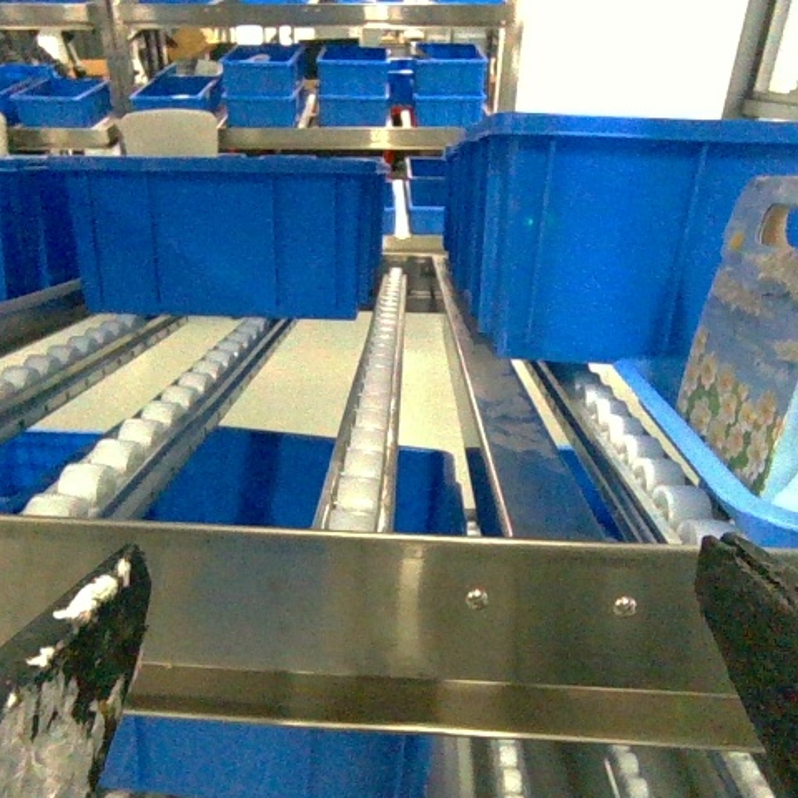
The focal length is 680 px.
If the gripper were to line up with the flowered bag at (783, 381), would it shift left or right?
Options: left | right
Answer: right
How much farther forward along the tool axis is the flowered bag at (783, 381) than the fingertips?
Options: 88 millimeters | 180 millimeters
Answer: 180 millimeters
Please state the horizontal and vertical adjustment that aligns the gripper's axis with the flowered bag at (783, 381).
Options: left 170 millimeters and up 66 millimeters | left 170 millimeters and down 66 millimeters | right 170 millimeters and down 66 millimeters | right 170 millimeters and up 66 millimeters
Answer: right 170 millimeters and down 66 millimeters
